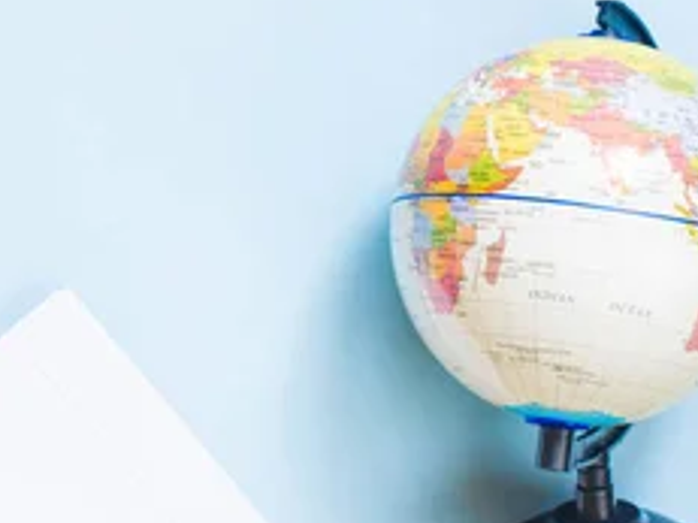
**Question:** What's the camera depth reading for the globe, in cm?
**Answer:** 99.4

